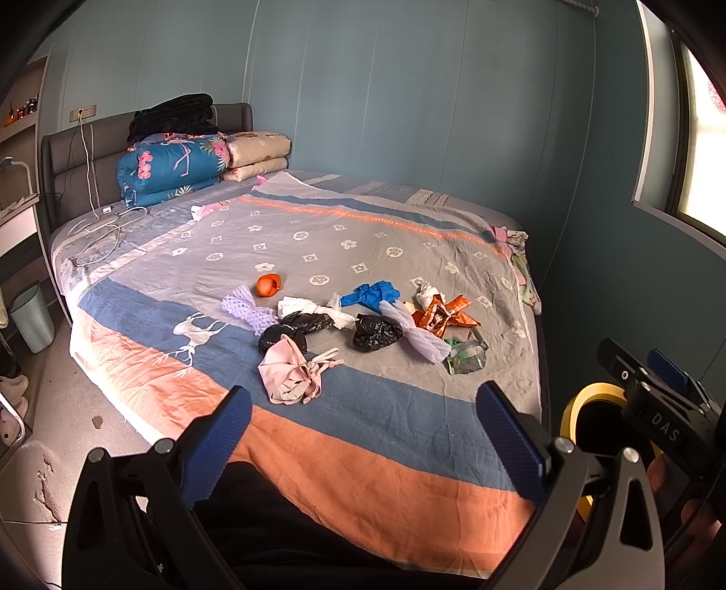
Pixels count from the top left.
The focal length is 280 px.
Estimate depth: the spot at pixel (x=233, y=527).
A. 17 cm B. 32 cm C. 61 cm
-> A. 17 cm
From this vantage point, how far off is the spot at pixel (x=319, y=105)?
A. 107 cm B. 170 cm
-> B. 170 cm
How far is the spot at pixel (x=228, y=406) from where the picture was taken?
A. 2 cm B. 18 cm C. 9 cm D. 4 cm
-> C. 9 cm
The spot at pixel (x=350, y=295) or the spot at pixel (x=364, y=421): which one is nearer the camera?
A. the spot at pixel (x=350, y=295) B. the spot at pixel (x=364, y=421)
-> B. the spot at pixel (x=364, y=421)
